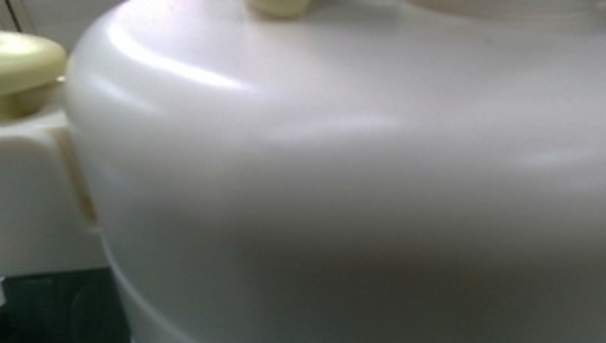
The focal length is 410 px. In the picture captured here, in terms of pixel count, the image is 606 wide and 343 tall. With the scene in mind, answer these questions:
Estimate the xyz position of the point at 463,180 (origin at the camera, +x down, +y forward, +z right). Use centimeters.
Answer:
(0.1, 4.4, 1.7)

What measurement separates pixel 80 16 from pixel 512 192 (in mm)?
1393

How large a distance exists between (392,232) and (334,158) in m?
0.010

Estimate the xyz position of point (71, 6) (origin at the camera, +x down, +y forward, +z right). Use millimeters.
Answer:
(-461, 1163, -647)

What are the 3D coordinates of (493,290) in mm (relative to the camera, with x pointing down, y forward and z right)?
(14, 46, 22)

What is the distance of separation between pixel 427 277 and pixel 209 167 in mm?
28

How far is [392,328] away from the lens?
0.165ft

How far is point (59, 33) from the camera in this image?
1.170m

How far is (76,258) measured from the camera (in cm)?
6.5

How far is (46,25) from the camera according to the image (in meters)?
1.144

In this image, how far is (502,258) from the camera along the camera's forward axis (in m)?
0.045

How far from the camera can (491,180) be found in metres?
0.043

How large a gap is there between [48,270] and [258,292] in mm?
38

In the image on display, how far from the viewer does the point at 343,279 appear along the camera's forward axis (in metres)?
0.047

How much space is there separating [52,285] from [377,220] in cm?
5.5

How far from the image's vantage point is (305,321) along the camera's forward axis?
0.168 ft

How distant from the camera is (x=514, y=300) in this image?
47mm
